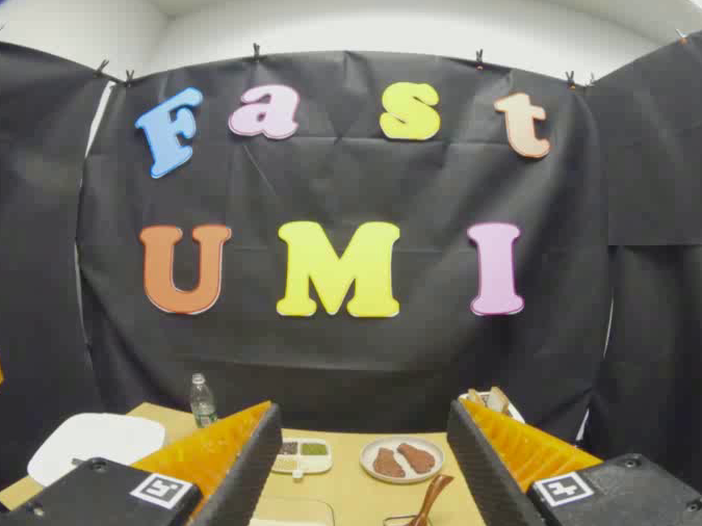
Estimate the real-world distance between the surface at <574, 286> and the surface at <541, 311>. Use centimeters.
16
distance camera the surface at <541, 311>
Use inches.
36
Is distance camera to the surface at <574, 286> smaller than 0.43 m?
no
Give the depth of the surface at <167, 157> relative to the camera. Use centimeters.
94
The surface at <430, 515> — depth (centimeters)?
45
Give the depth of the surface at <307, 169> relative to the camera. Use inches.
39
